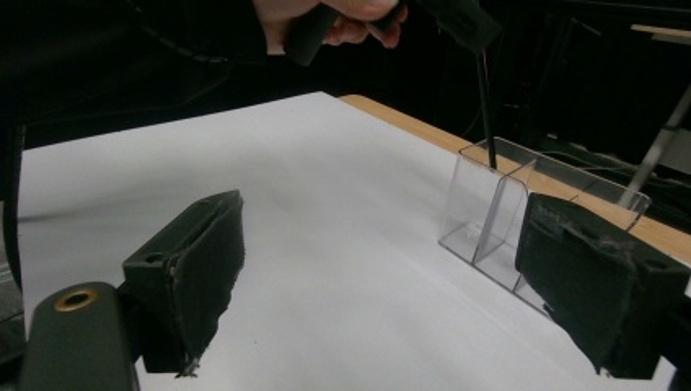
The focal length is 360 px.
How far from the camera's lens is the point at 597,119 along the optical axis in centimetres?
175.9

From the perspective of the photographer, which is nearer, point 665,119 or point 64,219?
point 64,219

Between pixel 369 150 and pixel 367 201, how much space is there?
0.127 meters

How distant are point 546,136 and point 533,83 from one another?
17.77 inches

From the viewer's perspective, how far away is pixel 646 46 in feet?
4.972

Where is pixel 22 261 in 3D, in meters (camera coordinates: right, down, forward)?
(-0.285, 0.059, 0.311)

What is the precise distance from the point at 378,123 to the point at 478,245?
337 millimetres

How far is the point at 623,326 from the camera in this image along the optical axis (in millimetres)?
64

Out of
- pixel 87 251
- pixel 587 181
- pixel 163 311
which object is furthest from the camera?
pixel 87 251

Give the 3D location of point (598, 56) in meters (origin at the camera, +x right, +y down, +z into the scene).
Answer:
(1.198, -0.655, 1.657)

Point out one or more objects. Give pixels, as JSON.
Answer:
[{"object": "stem", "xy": [484, 106]}]

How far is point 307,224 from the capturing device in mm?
370

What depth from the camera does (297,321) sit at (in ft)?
0.892

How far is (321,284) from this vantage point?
0.995 ft

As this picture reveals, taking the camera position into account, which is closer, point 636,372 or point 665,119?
point 636,372

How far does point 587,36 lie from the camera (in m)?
1.658

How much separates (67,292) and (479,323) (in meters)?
0.277

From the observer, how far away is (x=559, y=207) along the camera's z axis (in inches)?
3.27
